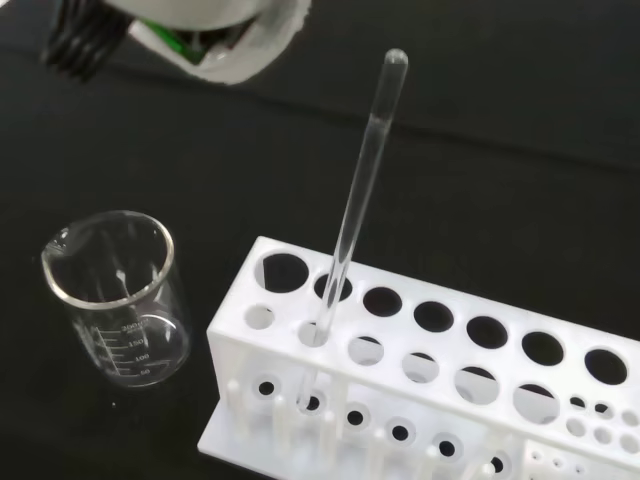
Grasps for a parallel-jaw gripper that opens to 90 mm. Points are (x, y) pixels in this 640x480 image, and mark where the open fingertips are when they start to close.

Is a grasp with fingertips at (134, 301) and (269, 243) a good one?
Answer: No

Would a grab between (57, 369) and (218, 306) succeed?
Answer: No

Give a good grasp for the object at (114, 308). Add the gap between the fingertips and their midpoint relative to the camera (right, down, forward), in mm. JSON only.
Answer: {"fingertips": [[41, 314], [195, 258]], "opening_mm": 89, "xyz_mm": [-117, 26, 358]}

